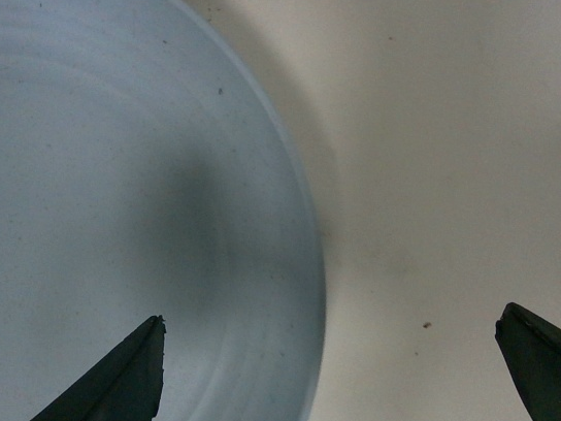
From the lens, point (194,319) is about 13.7 cm away.
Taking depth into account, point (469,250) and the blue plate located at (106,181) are 12.8 cm apart.
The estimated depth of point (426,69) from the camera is 14.9 cm.
